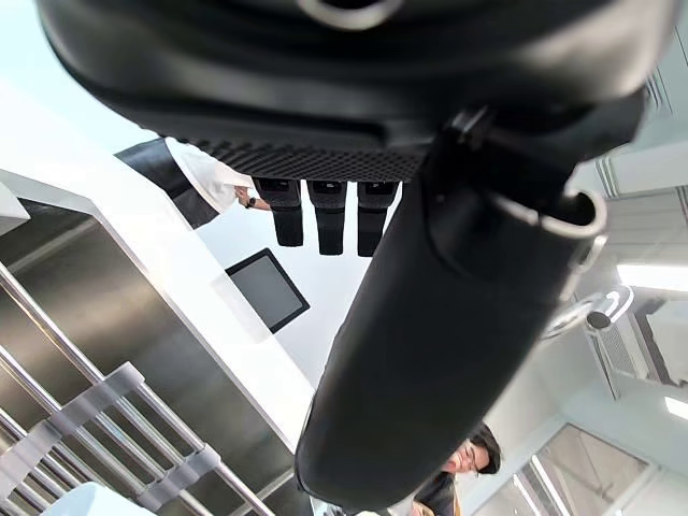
Depth-wise, of the point at 405,486 and the point at 62,467, the nearer is the point at 405,486.
Seen from the camera, the point at 439,390 lies at a depth of 6.5 cm.
Seen from the camera, the point at 393,444 lies at a depth of 7.5 cm.
